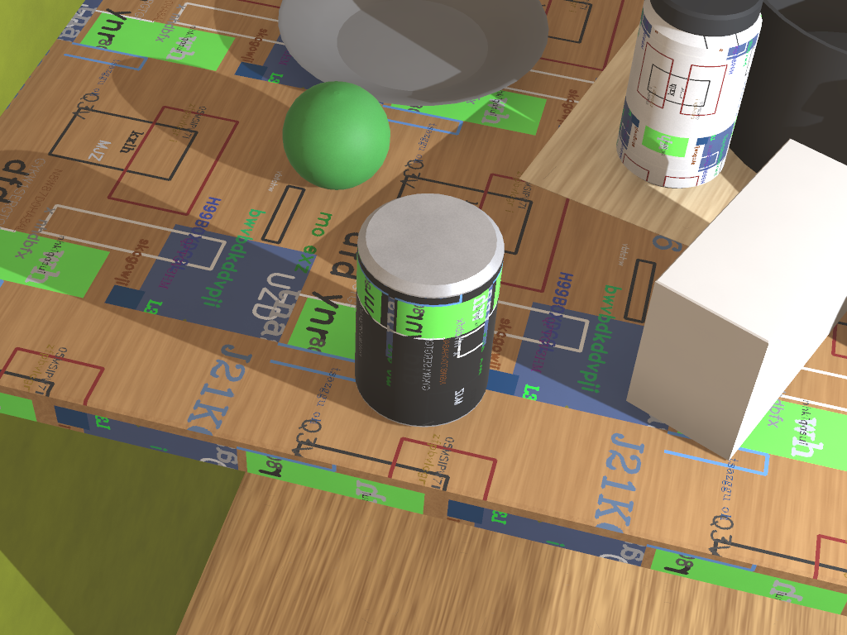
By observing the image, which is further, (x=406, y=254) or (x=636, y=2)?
(x=636, y=2)

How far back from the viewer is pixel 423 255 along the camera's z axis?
2.309 feet

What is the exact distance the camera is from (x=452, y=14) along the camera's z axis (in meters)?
1.022

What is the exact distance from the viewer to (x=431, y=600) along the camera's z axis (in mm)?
1699

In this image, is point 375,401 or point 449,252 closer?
point 449,252

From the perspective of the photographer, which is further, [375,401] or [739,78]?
[739,78]

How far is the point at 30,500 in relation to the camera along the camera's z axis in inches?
44.20

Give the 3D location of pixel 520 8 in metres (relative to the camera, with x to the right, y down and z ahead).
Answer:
(0.069, -0.219, 1.007)

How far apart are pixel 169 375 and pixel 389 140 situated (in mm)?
205

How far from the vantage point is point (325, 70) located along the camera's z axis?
0.951m

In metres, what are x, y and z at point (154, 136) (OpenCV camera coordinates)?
(-0.175, -0.117, 0.922)

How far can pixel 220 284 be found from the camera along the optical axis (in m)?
0.836

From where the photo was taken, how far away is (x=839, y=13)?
101.8 centimetres

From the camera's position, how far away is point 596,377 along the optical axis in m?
0.801

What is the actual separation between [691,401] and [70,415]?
1.107ft

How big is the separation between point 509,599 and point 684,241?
2.997 ft

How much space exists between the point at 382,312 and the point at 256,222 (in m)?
0.189
